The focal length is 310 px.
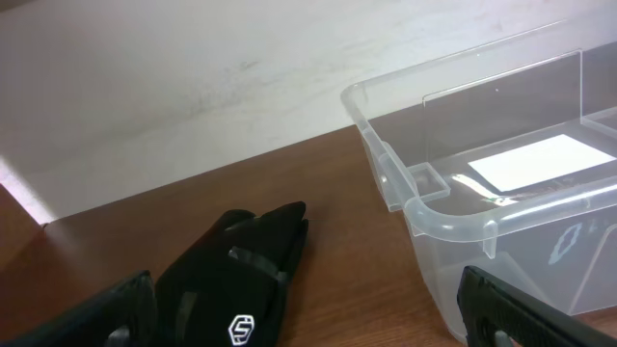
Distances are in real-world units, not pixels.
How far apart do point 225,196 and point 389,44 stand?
39.5cm

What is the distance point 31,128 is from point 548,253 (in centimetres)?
76.2

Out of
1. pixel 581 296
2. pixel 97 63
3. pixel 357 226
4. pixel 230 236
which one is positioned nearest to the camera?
pixel 581 296

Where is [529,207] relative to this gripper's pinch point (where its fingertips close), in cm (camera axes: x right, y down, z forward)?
(10.3, -1.8, 4.8)

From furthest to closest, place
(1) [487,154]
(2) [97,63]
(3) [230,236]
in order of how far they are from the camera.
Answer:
1. (2) [97,63]
2. (1) [487,154]
3. (3) [230,236]

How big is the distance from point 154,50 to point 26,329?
435mm

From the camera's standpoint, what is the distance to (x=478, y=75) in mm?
374

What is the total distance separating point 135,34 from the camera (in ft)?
1.689

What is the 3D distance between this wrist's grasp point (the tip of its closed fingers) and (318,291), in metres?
0.225

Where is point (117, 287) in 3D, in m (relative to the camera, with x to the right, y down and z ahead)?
(-0.049, 0.029, 0.079)

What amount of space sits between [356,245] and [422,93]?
0.651 ft

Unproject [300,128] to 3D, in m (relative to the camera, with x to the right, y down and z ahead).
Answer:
(-0.018, -0.090, 0.617)

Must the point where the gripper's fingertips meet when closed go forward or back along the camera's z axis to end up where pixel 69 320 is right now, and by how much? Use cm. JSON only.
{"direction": "back", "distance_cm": 3.1}

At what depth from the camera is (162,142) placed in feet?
1.969

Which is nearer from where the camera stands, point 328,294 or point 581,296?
point 581,296

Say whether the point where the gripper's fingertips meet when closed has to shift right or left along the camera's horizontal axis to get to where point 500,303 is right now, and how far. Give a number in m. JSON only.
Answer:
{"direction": "right", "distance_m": 0.047}

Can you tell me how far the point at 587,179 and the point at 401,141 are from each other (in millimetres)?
194

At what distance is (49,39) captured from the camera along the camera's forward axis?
507 millimetres

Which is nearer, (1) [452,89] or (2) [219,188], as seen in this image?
(1) [452,89]

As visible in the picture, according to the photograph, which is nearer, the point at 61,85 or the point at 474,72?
the point at 474,72

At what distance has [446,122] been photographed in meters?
0.399

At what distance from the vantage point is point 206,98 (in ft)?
1.879

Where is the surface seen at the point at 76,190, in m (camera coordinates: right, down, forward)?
(-0.471, 0.032, 0.627)

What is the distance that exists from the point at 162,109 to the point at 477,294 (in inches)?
23.66

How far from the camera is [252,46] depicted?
0.540m

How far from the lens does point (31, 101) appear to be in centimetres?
54.6

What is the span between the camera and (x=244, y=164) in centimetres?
61.6
